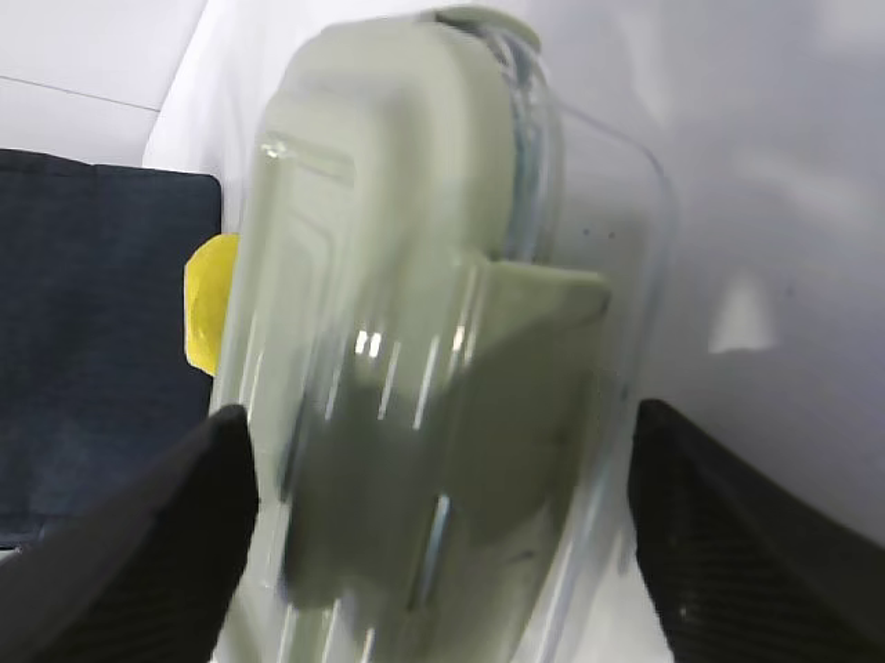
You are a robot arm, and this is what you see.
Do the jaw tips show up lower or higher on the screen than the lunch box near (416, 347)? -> Lower.
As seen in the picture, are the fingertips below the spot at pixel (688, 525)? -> No.
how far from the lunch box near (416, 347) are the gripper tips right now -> ~36 millimeters.
